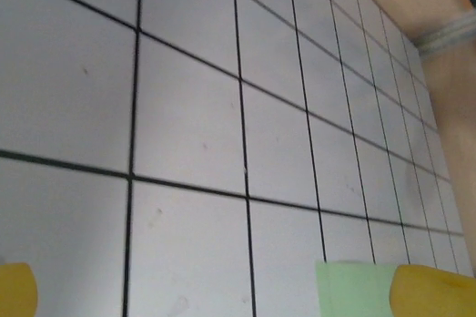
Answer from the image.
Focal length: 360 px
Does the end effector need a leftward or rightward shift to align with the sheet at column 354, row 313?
right

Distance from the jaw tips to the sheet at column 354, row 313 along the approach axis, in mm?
160

